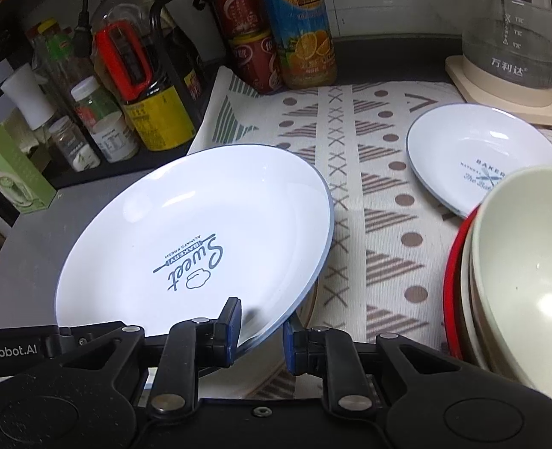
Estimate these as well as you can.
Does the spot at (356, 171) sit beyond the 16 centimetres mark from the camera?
Yes.
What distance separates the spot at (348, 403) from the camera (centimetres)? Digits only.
5.6
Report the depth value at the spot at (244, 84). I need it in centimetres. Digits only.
41.1
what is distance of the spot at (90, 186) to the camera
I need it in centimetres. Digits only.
43.0
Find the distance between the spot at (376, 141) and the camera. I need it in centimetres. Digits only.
33.1
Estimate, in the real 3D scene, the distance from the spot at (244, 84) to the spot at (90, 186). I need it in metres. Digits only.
0.277
